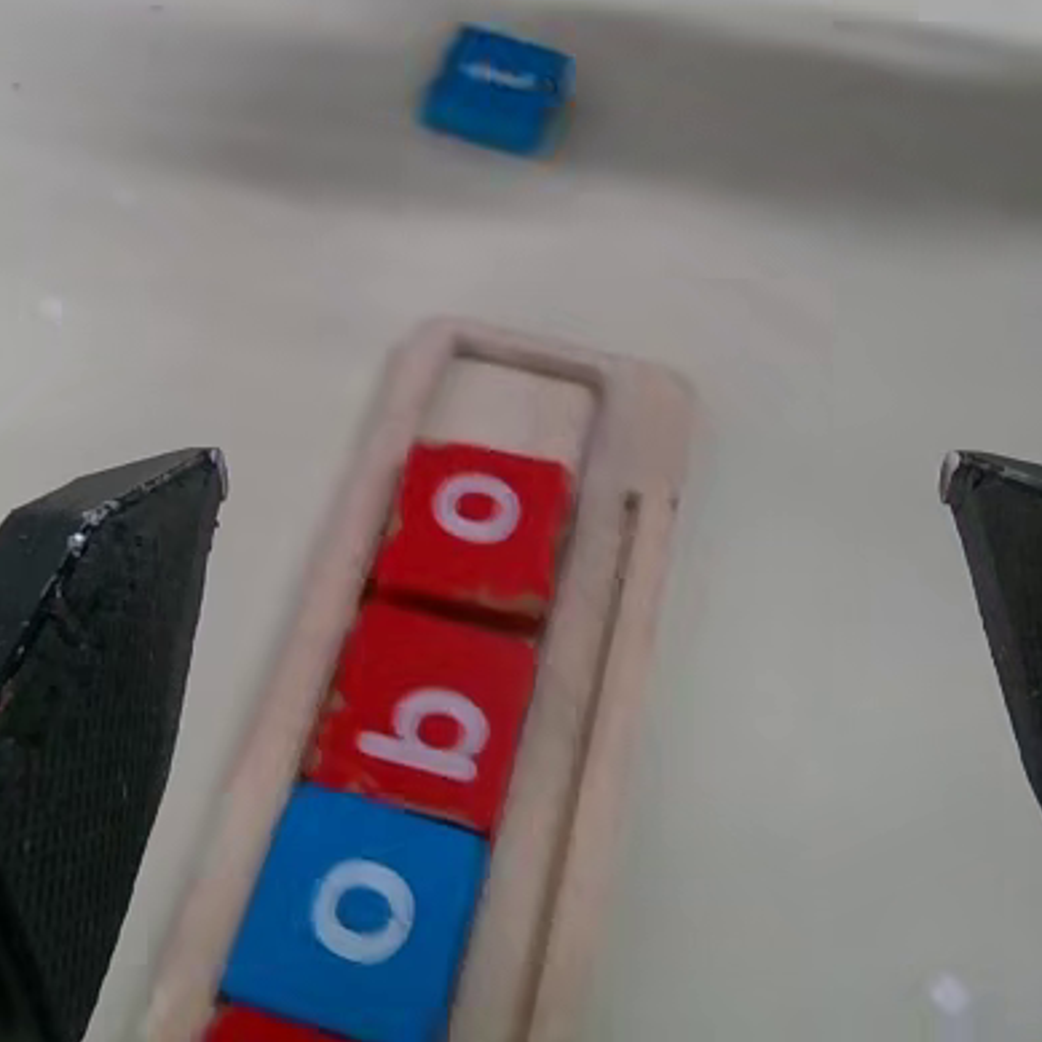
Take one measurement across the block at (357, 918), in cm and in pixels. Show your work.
Physical span ≈ 3.1 cm
Opposite edges: (255, 887), (463, 951)
Apparent span = √((463 - 255)² + (951 - 887)²) = 218 px
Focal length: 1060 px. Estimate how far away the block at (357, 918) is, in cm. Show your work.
Distance from the camera = focal length × physical span / apparent span = 1060 × 3.1 / 218 = 15.1 cm
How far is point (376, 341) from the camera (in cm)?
22.1
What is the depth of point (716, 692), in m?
0.182
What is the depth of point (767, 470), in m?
0.209
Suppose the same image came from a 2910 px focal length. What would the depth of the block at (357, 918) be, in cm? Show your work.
Distance from the camera = focal length × physical span / apparent span = 2910 × 3.1 / 218 = 41.4 cm
